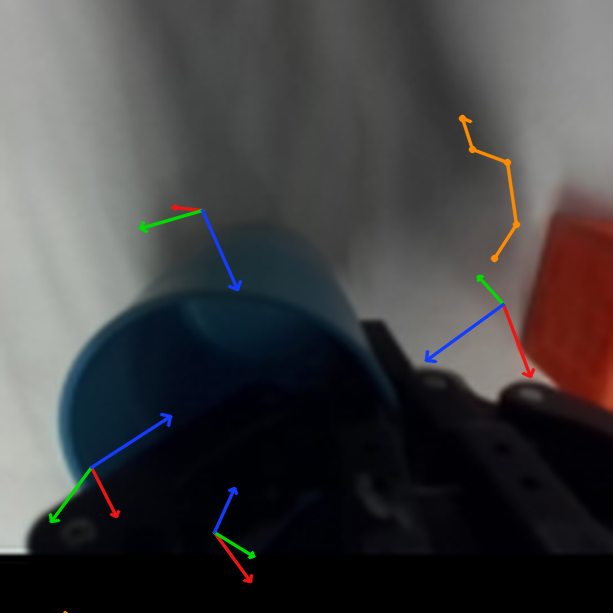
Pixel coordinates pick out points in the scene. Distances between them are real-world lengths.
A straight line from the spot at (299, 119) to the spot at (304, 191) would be 2.5cm long.
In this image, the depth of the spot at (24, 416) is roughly 22.0cm.
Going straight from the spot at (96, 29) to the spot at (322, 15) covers 7.5cm.
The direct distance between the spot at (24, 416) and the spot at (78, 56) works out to 14.4cm.
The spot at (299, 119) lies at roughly 18.6cm from the camera.
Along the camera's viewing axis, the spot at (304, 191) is 19.5cm out.
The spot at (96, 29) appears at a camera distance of 17.3cm.
